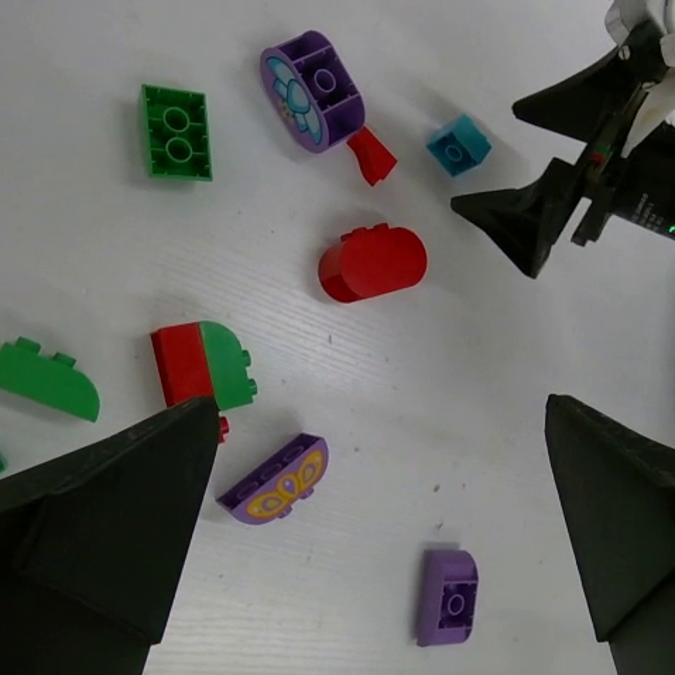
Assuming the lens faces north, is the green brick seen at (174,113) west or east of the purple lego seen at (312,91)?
west
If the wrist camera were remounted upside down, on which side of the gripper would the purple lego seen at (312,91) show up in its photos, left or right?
right
